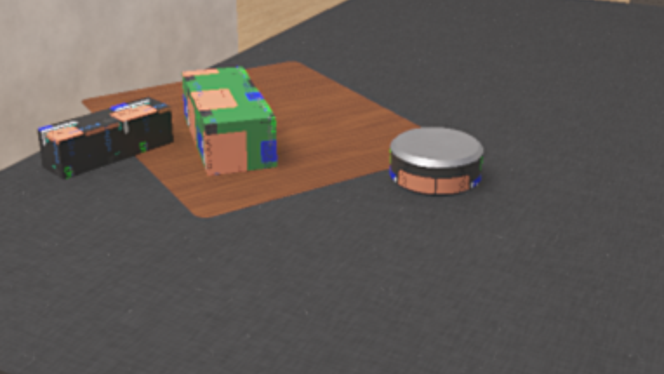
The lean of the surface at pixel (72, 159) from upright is 0°.
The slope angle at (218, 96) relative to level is 0°.
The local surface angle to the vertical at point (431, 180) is 0°.
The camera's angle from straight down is 64°.
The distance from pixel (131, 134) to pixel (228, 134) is 107 mm.
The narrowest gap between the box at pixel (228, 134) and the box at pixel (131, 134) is 20 mm.
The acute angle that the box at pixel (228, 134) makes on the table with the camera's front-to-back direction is 17°.
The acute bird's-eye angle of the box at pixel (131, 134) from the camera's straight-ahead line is 44°.
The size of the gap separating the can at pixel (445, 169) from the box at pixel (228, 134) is 108 mm.
